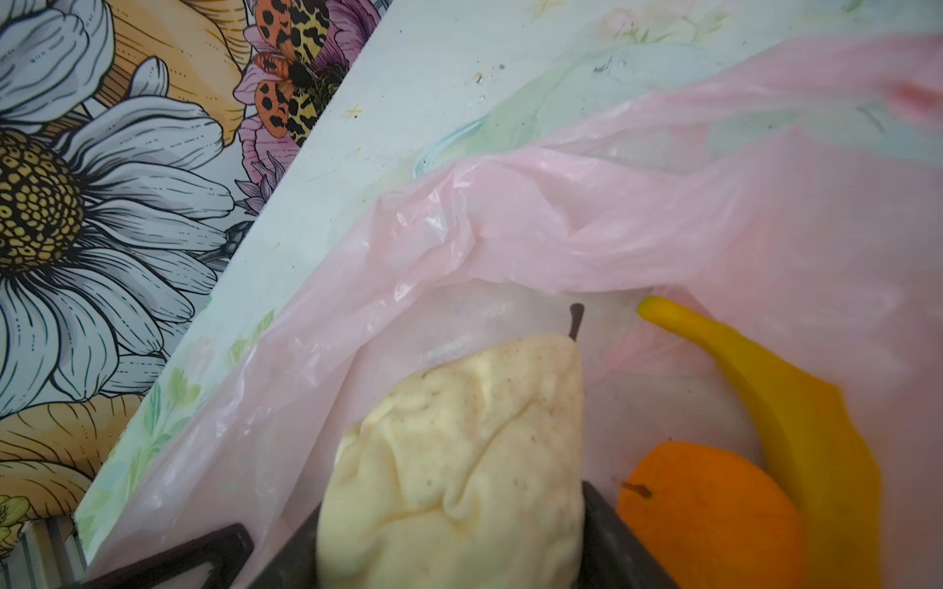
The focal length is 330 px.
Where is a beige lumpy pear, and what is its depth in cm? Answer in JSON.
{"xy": [453, 504], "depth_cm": 6.4}
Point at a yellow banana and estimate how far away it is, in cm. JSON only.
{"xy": [820, 463], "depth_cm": 11.4}
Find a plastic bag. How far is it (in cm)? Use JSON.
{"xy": [849, 271], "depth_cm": 14.7}
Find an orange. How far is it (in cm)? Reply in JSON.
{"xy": [712, 516], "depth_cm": 10.9}
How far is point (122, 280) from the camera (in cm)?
33.0
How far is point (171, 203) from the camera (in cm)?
34.1
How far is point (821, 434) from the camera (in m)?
0.117
